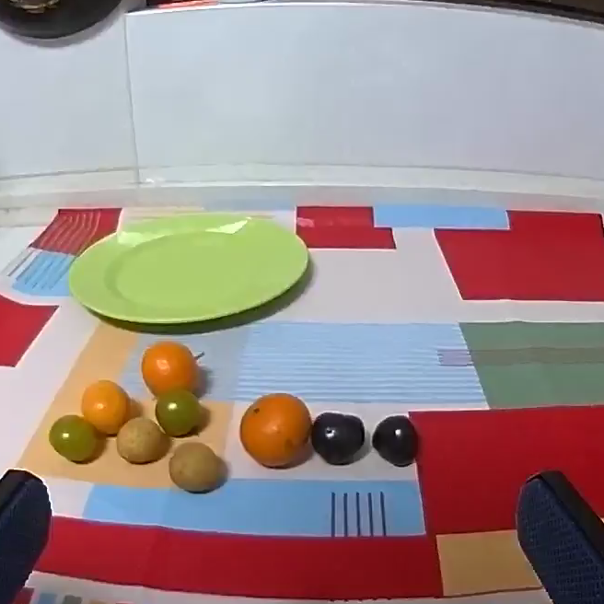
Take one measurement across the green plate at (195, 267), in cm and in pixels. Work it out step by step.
True size: about 21.5 cm
Edge pixels: (69, 280), (307, 256)
Size in pixels = sqrt((307 - 69)^2 + (280 - 256)^2) = 239 px
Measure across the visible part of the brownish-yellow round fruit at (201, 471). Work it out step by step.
True size: about 3.1 cm
Edge pixels: (171, 456), (223, 482)
Size in pixels = sqrt((223 - 171)^2 + (482 - 456)^2) = 58 px
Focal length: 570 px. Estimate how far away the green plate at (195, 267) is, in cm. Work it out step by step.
Distance = focal length * true size / size in pixels = 570 * 21.5 / 239 = 51.3 cm
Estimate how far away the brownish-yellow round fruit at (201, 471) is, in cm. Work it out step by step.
Distance = focal length * true size / size in pixels = 570 * 3.1 / 58 = 30.5 cm
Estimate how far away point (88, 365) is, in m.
0.400
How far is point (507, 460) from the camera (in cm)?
30.7
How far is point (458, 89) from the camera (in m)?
0.566
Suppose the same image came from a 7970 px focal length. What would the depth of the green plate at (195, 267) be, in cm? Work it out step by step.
Distance = focal length * true size / size in pixels = 7970 * 21.5 / 239 = 717.0 cm
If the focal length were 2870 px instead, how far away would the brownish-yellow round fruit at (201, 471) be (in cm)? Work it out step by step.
Distance = focal length * true size / size in pixels = 2870 * 3.1 / 58 = 153.4 cm
